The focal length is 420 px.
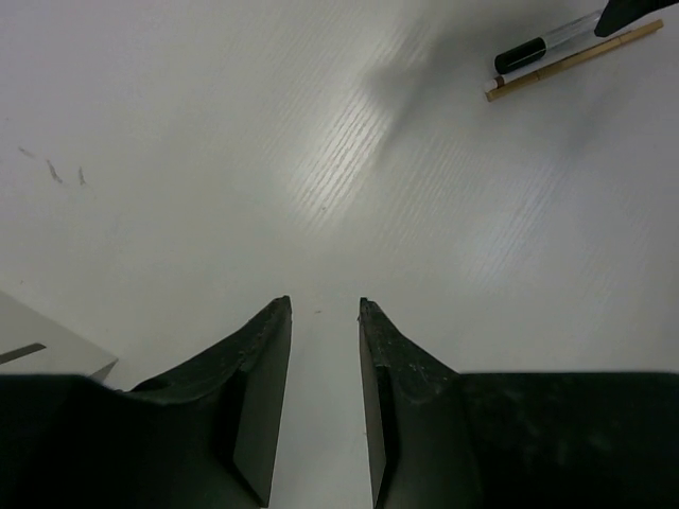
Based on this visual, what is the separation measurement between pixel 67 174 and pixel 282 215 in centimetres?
14.2

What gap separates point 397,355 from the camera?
0.299 ft

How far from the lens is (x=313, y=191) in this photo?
0.288m

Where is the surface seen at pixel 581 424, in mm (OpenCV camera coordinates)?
(19, 13, 32)

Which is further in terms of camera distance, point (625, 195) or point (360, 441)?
point (625, 195)

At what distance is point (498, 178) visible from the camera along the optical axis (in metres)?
0.304

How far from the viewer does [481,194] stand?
302 millimetres

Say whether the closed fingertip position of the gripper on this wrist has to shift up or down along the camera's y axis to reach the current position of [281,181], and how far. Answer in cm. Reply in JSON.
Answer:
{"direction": "up", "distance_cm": 6.9}

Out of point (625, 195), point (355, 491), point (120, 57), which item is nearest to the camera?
point (120, 57)

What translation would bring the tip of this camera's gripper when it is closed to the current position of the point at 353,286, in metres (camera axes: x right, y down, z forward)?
(0.014, 0.004, 0.143)

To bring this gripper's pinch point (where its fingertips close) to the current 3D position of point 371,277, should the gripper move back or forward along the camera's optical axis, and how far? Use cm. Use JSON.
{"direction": "forward", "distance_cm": 14.4}

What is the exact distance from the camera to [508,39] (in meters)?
0.304

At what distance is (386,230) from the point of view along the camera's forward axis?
0.294 m

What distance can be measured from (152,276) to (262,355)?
0.213m

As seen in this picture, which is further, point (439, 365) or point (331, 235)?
point (331, 235)

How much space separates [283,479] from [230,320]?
11.7cm

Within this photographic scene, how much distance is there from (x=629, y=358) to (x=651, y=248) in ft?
0.285

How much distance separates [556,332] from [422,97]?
20.0 cm

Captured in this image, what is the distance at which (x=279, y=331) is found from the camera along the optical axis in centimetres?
11.7

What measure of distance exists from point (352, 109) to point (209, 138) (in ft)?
0.329

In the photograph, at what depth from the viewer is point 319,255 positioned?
0.289 meters

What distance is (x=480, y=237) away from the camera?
302mm

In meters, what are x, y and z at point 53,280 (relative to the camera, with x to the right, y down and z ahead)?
(-0.189, 0.017, 0.269)

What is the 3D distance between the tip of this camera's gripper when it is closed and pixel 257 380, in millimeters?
63

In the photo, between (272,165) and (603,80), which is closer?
(272,165)

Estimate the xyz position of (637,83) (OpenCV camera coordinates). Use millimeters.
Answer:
(225, -132, 316)

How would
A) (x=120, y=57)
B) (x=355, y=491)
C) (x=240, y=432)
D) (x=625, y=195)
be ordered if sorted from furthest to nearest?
(x=625, y=195)
(x=355, y=491)
(x=120, y=57)
(x=240, y=432)
